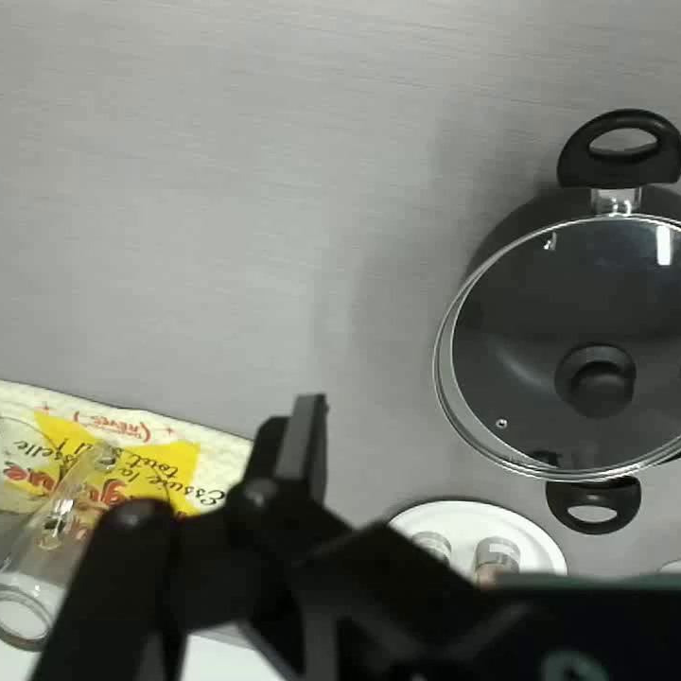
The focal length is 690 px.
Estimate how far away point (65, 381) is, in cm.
84.7
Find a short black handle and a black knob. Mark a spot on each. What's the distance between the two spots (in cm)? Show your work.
Short black handle: pixel (619, 171), depth ~ 47.2 cm
Black knob: pixel (602, 383), depth ~ 51.2 cm
Difference across the image ~ 14.7 cm
Depth difference = 51.2 - 47.2 = 4.0 cm
Straight-line distance = sqrt(difference across the image**2 + depth difference**2) = sqrt(14.7**2 + 4.0**2) = 15.2 cm
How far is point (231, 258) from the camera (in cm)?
70.3
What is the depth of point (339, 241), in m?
0.669
